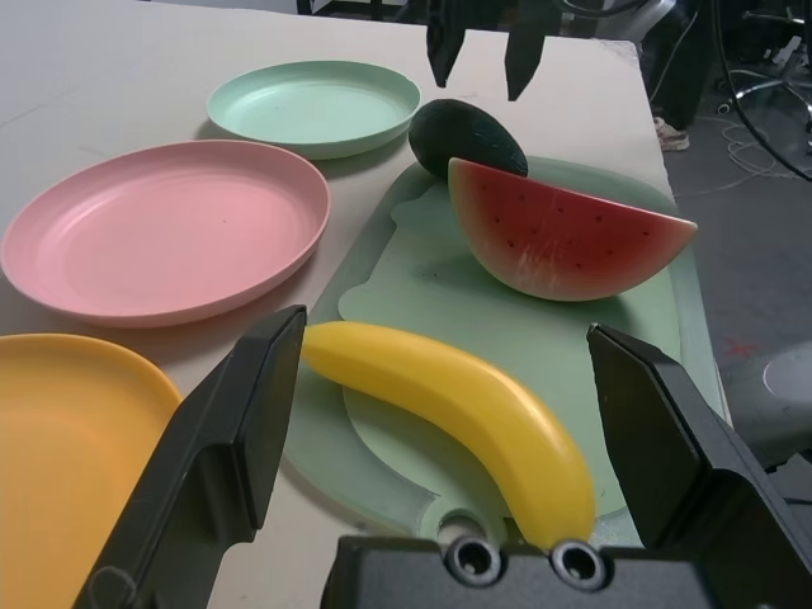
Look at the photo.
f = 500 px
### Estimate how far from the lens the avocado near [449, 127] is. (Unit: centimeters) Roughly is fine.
The depth is 34 centimeters.

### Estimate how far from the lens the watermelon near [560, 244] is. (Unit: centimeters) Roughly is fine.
The depth is 26 centimeters.

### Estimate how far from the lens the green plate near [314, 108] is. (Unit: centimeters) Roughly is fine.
The depth is 48 centimeters.

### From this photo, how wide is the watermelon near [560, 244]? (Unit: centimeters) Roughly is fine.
It's about 6 centimeters across.

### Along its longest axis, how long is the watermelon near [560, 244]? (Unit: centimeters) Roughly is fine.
Looks like 11 centimeters.

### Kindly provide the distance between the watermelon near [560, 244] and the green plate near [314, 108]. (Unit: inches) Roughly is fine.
About 13 inches.

